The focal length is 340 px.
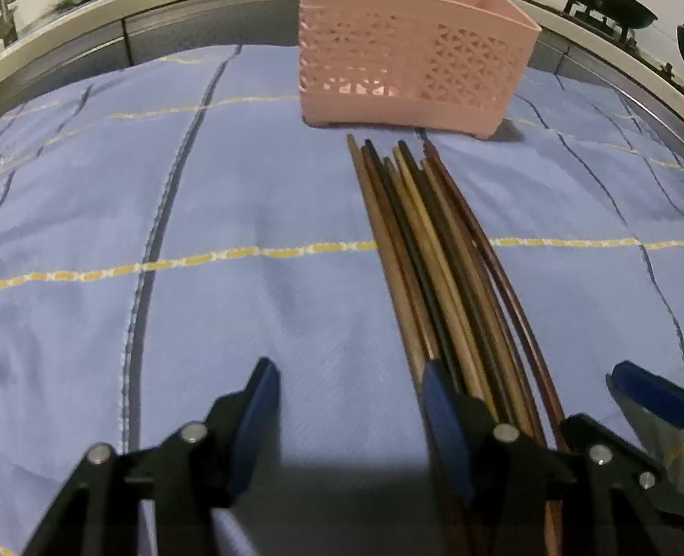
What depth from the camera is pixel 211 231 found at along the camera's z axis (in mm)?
157

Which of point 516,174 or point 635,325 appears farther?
point 516,174

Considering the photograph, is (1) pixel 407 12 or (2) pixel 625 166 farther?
(2) pixel 625 166

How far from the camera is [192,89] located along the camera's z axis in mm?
245

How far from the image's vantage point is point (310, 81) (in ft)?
0.622

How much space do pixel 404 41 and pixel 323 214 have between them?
0.122 metres

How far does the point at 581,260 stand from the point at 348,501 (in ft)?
0.621

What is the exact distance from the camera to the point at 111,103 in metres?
0.235

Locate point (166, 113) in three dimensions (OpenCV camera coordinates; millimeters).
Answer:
(-141, -133, 221)

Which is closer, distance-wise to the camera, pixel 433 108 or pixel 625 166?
pixel 433 108

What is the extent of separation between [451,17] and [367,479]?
0.242 meters

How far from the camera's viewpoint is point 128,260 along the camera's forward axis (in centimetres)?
14.3

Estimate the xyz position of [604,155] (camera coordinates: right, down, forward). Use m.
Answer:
(0.280, -0.135, 0.263)

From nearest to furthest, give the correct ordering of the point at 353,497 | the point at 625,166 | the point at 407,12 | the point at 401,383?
the point at 353,497 → the point at 401,383 → the point at 407,12 → the point at 625,166

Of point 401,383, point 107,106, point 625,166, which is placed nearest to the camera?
point 401,383

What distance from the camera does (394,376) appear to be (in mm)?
128

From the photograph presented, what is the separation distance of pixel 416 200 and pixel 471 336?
0.079 metres

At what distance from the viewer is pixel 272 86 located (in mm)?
251

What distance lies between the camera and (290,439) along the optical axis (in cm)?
11.1

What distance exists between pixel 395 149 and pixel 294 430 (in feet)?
0.559

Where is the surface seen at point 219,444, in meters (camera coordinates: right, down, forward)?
(-0.031, 0.041, 0.073)

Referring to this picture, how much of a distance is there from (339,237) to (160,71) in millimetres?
304

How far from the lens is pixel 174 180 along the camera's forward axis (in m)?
0.176
